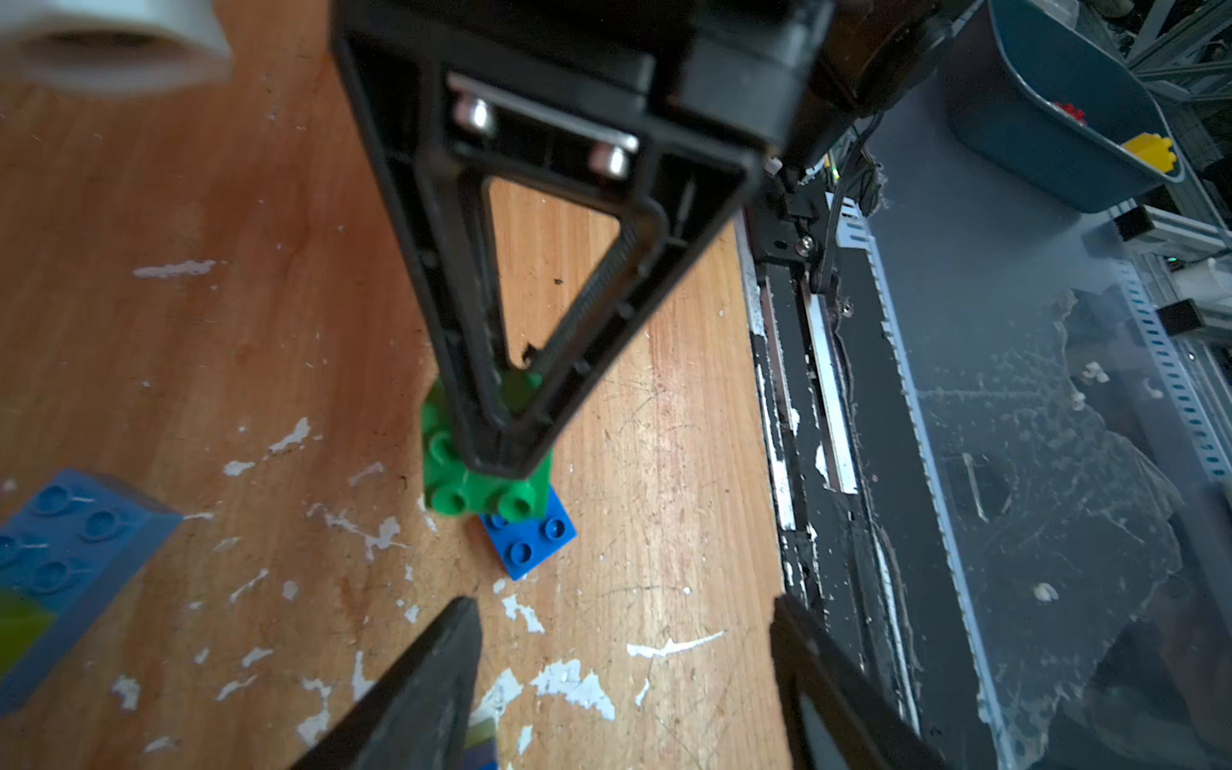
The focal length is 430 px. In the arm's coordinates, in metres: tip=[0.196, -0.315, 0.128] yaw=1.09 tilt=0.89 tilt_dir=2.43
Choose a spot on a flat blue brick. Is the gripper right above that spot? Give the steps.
Flat blue brick: pixel (533, 541)
Going straight down, the gripper lands at: (554, 587)
Gap right in the picture ~ -0.011 m
Gap up in the picture ~ 0.018 m
Picture right, in the arm's axes = (cos(yaw), sin(yaw)) = (cos(1.09), sin(1.09)) = (0.462, 0.887)
Picture up, in the arm's axes = (-sin(yaw), cos(yaw)) = (-0.887, 0.462)
Move = gap right * picture right + gap up * picture up = -0.011 * (0.462, 0.887) + 0.018 * (-0.887, 0.462) = (-0.021, -0.001) m
Target = tip + move = (0.196, -0.315) + (-0.021, -0.001) = (0.175, -0.316) m
Distance to move = sqrt((-0.021)**2 + (-0.001)**2) = 0.021 m
Lined up (within 0.02 m)? 0.021 >= 0.02, so no
